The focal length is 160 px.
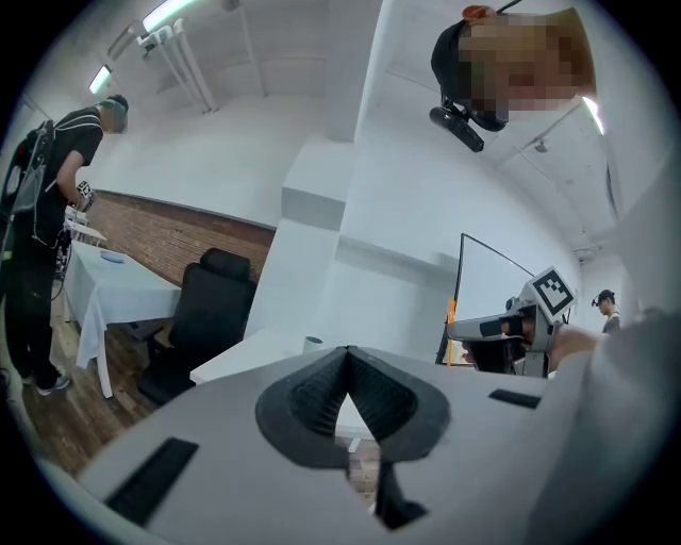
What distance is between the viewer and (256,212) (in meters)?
1.04

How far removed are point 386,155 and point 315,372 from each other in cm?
157.4

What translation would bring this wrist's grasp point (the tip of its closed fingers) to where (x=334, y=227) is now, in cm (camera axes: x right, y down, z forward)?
(-5.8, -33.4, 88.8)

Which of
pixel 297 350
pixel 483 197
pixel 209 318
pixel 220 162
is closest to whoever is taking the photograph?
pixel 297 350

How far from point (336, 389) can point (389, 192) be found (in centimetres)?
129.3

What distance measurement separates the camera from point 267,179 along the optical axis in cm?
108.8

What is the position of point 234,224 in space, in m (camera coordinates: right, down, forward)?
(-0.888, -0.390, 1.150)

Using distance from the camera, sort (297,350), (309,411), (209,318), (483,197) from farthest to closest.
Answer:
(483,197), (209,318), (297,350), (309,411)

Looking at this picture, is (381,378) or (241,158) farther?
(241,158)

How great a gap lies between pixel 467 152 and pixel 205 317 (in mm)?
2956

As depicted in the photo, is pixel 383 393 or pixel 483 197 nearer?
pixel 383 393

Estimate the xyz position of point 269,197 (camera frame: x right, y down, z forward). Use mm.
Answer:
(-538, -548, 1069)

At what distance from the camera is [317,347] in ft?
2.01

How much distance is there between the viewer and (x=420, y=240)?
3.569 ft

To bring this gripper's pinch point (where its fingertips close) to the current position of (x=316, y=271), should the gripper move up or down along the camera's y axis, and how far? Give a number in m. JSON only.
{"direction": "up", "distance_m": 0.049}

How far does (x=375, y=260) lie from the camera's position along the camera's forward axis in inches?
46.90

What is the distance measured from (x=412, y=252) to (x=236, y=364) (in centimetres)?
114.5

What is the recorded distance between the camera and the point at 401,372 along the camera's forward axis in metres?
0.07

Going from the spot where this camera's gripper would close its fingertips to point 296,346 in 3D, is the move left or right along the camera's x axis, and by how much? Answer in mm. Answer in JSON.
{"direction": "left", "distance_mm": 257}

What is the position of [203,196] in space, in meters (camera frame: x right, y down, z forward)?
(-1.162, -0.629, 1.024)

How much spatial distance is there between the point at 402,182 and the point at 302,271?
104.1 centimetres

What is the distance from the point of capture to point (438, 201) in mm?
1163

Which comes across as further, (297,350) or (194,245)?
(194,245)

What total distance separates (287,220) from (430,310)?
1261mm

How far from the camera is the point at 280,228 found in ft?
3.25

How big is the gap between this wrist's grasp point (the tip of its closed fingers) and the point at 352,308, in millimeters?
1046

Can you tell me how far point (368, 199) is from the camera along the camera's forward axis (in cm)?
109.5
